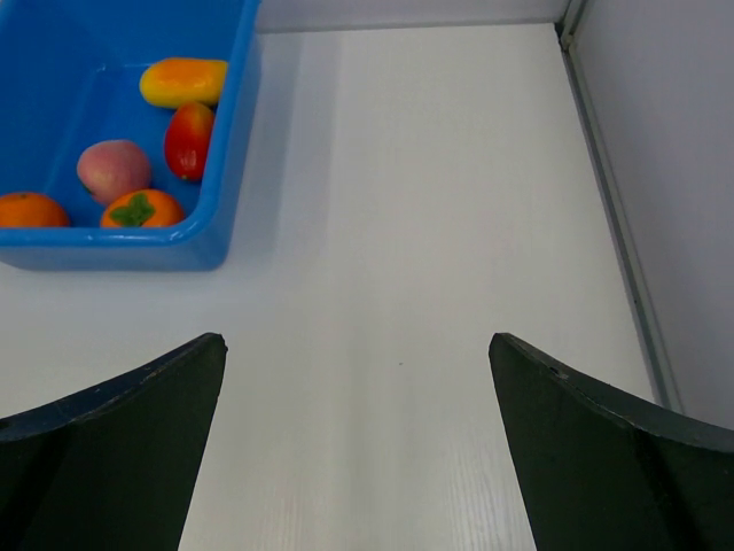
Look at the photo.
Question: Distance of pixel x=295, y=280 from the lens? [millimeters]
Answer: 491 millimeters or so.

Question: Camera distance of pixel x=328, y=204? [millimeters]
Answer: That's 532 millimeters.

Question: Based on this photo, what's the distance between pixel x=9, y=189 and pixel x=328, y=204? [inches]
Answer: That's roughly 14.3 inches.

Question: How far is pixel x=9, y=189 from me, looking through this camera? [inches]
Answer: It's roughly 19.9 inches from the lens.

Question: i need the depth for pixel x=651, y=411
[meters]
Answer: Maybe 0.085 meters.

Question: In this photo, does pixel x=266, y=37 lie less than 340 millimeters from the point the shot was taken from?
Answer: no

